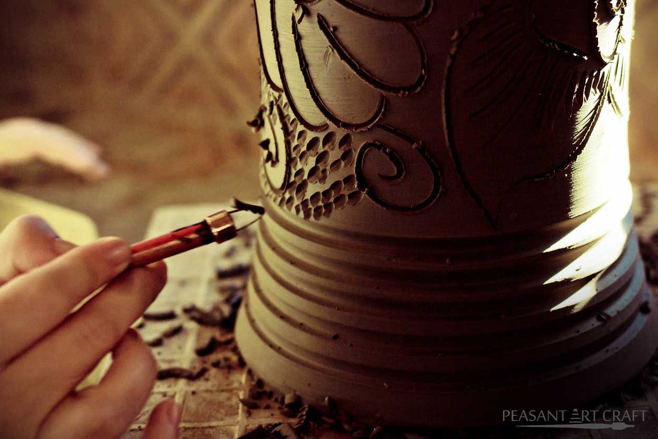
(1) I need to know: is the pottery tool located at [196, 234] over 10 inches from the camera? Answer yes or no.
Solution: Yes.
(2) how far the pottery tool located at [196, 234] from the surface at [501, 250]
I need it in inches.
Solution: About 5.2 inches.
(3) How far is the surface at [200, 369] from me, looking through this camera? I need it in inches.
Solution: About 20.5 inches.
(4) Camera distance of the surface at [501, 250]? I need it in inches.
Solution: About 17.6 inches.
